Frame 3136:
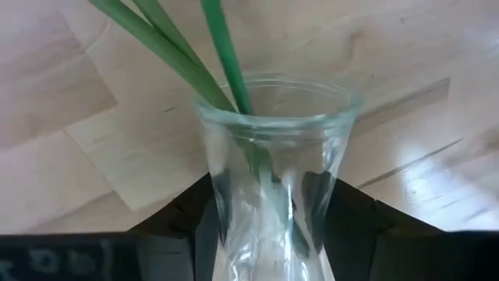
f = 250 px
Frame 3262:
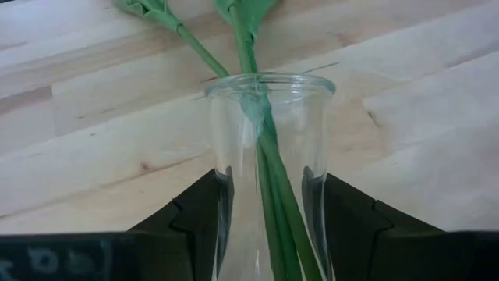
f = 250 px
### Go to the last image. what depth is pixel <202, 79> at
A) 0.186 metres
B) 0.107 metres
A) 0.186 metres

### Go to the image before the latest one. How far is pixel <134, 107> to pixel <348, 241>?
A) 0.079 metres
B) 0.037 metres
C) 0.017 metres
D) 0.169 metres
A) 0.079 metres

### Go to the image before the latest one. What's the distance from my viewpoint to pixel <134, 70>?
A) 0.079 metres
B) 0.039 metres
A) 0.079 metres

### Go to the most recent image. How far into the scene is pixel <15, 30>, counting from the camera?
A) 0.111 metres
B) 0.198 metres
B) 0.198 metres

